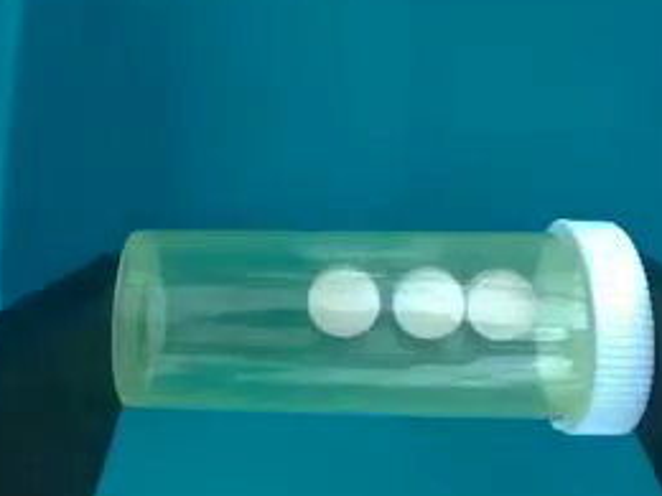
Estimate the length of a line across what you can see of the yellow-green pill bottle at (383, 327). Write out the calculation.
Real size ~ 2.1 cm
Opposite edges: (378, 413), (389, 235)
Size in pixels = sqrt((389 - 378)**2 + (413 - 235)**2) = 178 px
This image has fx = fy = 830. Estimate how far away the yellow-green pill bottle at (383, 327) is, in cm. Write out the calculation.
Distance = focal length * real size / size in pixels = 830 * 2.1 / 178 = 9.8 cm
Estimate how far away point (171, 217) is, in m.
0.152
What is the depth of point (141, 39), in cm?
14.8
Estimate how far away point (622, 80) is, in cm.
15.8
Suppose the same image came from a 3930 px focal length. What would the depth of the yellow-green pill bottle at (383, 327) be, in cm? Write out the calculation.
Distance = focal length * real size / size in pixels = 3930 * 2.1 / 178 = 46.4 cm
